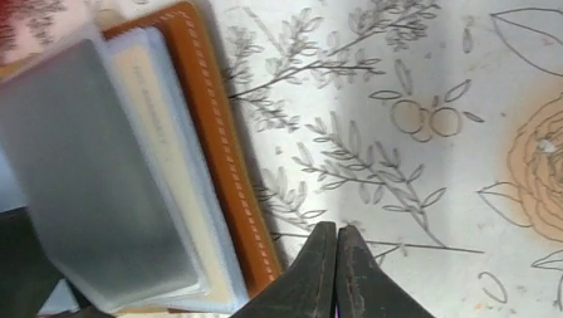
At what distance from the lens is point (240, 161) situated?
0.171 metres

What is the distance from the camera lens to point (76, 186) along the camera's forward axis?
18.7 cm

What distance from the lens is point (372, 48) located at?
145mm

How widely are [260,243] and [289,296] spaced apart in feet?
0.273

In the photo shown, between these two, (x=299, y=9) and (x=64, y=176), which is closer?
(x=299, y=9)

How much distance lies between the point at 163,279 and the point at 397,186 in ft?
0.274

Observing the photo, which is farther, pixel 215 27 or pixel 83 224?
pixel 83 224

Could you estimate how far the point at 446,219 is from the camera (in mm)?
149

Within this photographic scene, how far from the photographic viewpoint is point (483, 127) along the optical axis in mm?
137

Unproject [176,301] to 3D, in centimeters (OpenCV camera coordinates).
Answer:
(-3.5, 4.9, 19.0)

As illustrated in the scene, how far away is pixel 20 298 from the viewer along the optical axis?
0.213 meters

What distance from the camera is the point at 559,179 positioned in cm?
13.1

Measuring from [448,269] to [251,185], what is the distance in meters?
0.067

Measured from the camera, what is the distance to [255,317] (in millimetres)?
83

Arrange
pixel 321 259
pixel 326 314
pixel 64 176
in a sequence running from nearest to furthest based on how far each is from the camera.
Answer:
pixel 326 314 → pixel 321 259 → pixel 64 176

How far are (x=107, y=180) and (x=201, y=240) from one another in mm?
36

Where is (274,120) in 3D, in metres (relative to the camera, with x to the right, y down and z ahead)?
(-0.002, -0.012, 0.167)

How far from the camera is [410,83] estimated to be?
0.468 feet

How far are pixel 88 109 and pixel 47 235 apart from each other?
0.175 feet

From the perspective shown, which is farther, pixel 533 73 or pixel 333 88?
pixel 333 88

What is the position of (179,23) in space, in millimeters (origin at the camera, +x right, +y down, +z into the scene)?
(-30, -40, 166)

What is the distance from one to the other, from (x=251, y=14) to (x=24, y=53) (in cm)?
10.0

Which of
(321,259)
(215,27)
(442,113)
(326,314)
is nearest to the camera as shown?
(326,314)
